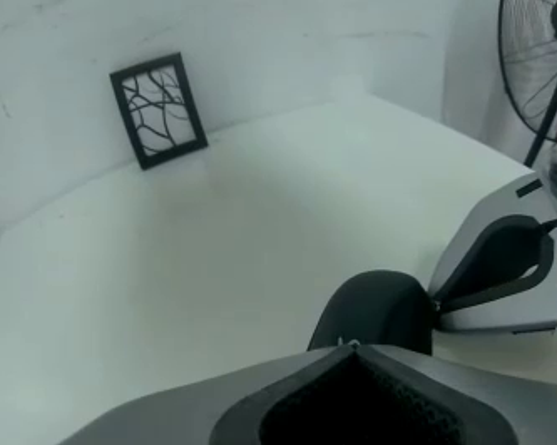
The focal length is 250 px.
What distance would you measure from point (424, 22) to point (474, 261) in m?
0.66

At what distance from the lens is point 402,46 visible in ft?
1.57

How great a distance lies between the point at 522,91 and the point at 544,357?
0.80 meters

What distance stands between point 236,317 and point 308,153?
0.25 metres

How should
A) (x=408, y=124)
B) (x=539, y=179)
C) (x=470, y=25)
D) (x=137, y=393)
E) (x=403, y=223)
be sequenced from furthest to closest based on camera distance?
(x=470, y=25) → (x=408, y=124) → (x=403, y=223) → (x=137, y=393) → (x=539, y=179)

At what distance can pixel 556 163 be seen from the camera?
0.07 m

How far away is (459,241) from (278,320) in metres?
0.14

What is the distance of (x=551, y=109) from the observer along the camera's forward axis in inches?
19.34

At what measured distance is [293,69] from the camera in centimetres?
44.1

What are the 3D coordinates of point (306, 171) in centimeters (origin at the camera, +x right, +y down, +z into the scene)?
(3.6, -6.7, 32.5)

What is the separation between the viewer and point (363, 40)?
0.45m

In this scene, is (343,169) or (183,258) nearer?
(183,258)

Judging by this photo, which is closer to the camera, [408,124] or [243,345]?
[243,345]

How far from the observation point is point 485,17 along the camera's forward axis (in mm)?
482

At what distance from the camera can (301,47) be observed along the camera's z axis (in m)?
0.42

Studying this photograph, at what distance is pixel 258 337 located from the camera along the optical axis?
0.18 m

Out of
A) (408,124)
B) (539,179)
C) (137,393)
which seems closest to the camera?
(539,179)

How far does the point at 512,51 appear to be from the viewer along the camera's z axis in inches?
15.23

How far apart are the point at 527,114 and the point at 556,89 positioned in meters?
0.18

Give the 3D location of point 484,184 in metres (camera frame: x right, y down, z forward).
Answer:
(0.261, -0.051, 0.254)

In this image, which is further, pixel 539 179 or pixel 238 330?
pixel 238 330

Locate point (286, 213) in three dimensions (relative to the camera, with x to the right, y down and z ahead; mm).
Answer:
(9, -10, 274)

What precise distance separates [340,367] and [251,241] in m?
0.17
